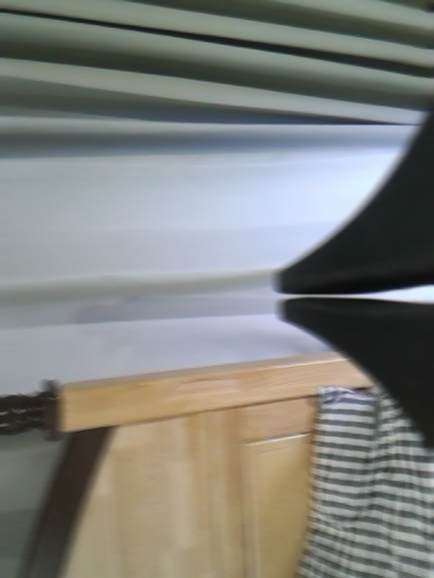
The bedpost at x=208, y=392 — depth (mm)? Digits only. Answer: 742
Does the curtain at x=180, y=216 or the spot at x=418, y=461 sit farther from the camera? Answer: curtain at x=180, y=216
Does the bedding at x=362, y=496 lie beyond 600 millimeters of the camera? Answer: Yes.
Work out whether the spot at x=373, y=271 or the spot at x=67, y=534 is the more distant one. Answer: spot at x=67, y=534
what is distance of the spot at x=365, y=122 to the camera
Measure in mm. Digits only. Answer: 1063
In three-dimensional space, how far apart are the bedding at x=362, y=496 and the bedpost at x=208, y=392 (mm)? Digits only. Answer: 307
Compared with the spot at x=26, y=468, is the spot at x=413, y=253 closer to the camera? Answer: Yes.
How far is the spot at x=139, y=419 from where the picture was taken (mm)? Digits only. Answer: 713
